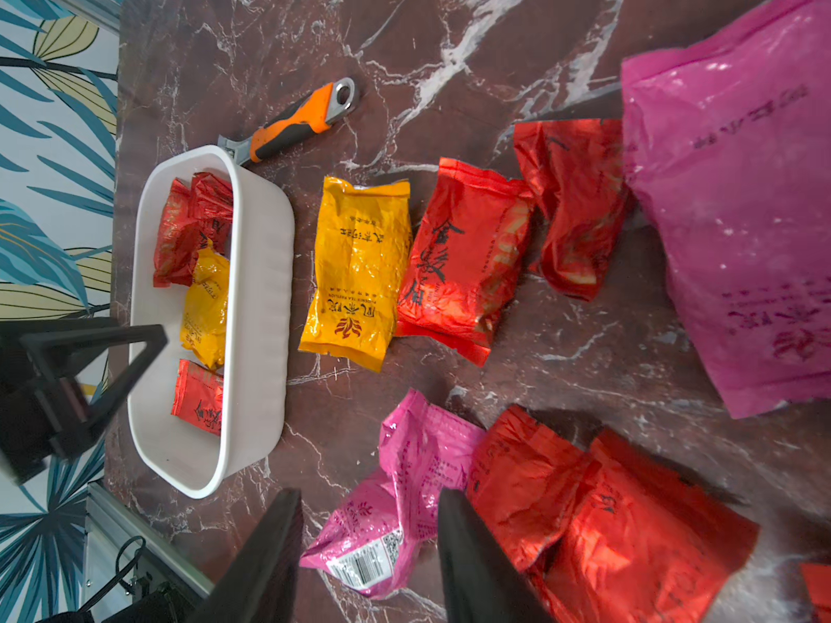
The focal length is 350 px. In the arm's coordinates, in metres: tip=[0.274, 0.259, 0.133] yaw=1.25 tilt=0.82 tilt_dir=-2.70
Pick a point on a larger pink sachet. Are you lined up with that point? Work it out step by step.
Larger pink sachet: at (761, 215)
Going straight down, the gripper lands at: (493, 428)
Error right in the picture: about 0.094 m
Error up in the picture: about 0.080 m
Picture right, in the arm's axes = (cos(yaw), sin(yaw)) = (cos(1.25), sin(1.25)) = (0.315, 0.949)
Picture up, in the arm's axes = (-sin(yaw), cos(yaw)) = (-0.949, 0.315)
Move = error right * picture right + error up * picture up = 0.094 * (0.315, 0.949) + 0.080 * (-0.949, 0.315) = (-0.046, 0.114) m
Goal = tip + move = (0.274, 0.259) + (-0.046, 0.114) = (0.228, 0.373) m
Length of the move = sqrt((-0.046)^2 + 0.114^2) = 0.123 m
Lined up (within 0.02 m)? 0.123 >= 0.02, so no
